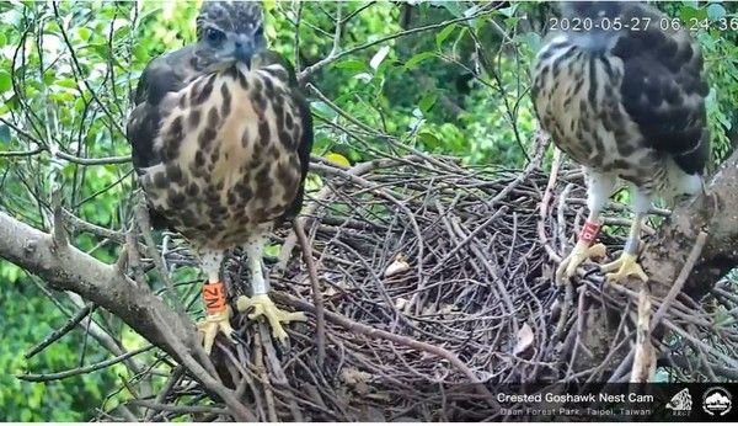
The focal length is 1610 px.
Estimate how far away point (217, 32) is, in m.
1.267
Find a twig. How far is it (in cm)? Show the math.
Location: (83, 368)
Endpoints: (19, 378), (153, 346)
Size in the image = sqrt((153 - 19)^2 + (378 - 346)^2) = 138 px
Real size: about 12.5 cm
Distance from the camera = focal length * real size / size in the image = 1610 * 12.5 / 138 = 145.8 cm
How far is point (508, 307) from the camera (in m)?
1.548
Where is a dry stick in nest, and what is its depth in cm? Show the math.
Location: (390, 337)
Endpoints: (274, 293), (496, 404)
Size in the image = sqrt((496 - 274)^2 + (404 - 293)^2) = 248 px
Real size: about 22.9 cm
Distance from the camera = focal length * real size / size in the image = 1610 * 22.9 / 248 = 148.7 cm
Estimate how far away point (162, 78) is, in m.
1.364
